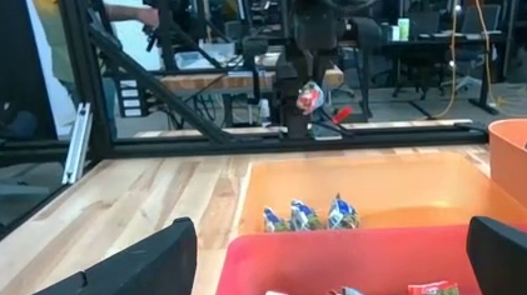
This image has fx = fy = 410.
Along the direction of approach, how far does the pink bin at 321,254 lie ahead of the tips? 19.0 centimeters
